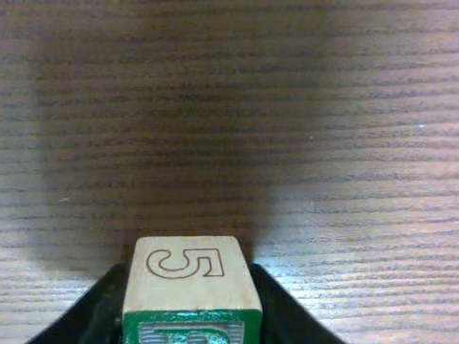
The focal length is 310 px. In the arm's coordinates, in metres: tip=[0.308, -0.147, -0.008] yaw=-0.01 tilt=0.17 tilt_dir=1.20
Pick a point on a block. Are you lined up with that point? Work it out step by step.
Block: at (191, 296)
Where the gripper would land: (180, 277)
Offset right in the picture ≈ 0.001 m
Offset up in the picture ≈ 0.013 m (as if seen from straight overhead; perspective puts the point's pixel below the landing spot)
Picture right, in the arm's axes = (cos(yaw), sin(yaw)) = (cos(-0.01), sin(-0.01)) = (1.000, -0.010)
Picture up, in the arm's axes = (-sin(yaw), cos(yaw)) = (0.010, 1.000)
Move = offset right · picture right + offset up · picture up = 0.001 · (1.000, -0.010) + 0.013 · (0.010, 1.000) = (0.001, 0.013) m
New position = tip + move = (0.308, -0.147) + (0.001, 0.013) = (0.309, -0.134) m
Distance to move = √(0.001² + 0.013²) = 0.013 m
Lined up (within 0.02 m)? 0.013 < 0.02, so yes
